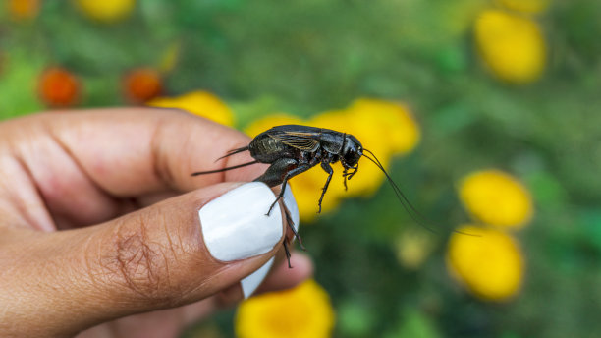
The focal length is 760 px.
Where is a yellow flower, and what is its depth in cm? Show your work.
Position in the image: (198, 106)
Edges: (151, 100), (233, 114)
Span in pixels = √((233 − 151)² + (114 − 100)²) = 83 px
Actual span ≈ 4.2 cm
Distance from the camera = focal length × actual span ÷ span in pixels = 760 × 4.2 ÷ 83 = 38.5 cm
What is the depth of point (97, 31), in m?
0.496
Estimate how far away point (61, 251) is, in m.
0.277
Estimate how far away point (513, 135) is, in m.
0.497
